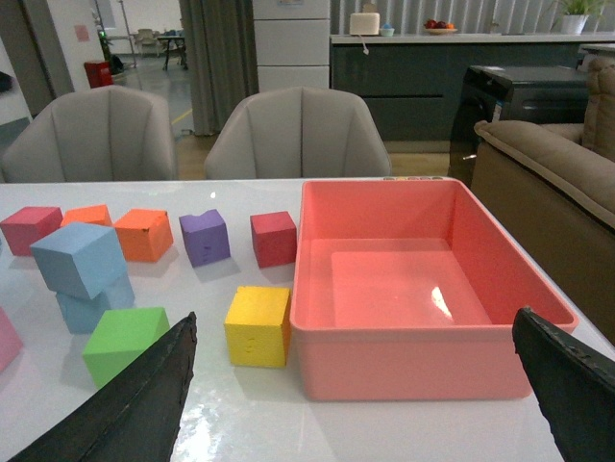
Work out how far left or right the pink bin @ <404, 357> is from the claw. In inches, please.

3.0 inches right, more or less.

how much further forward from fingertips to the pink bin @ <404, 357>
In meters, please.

Roughly 0.165 meters ahead of the tips.

